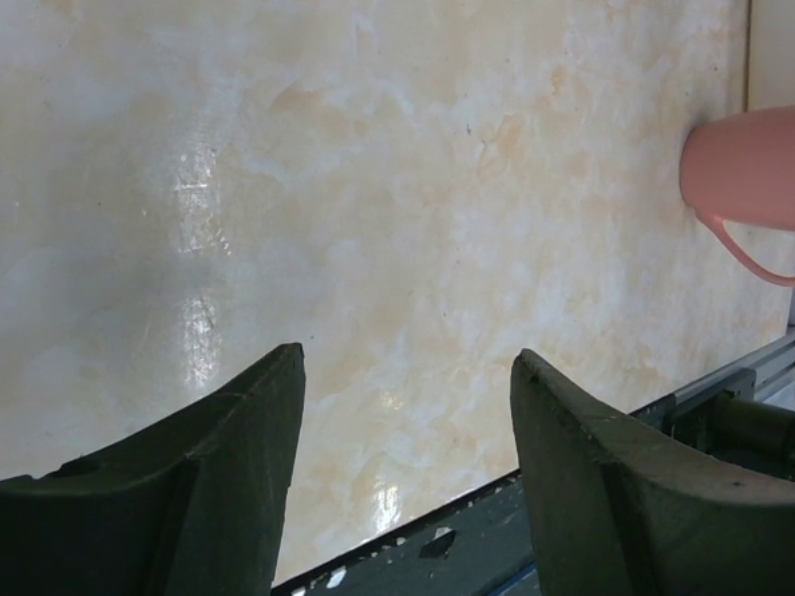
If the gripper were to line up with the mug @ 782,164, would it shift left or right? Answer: Right
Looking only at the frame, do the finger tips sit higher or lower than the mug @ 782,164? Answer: Lower
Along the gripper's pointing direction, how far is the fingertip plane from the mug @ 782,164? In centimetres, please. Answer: 20.1 centimeters
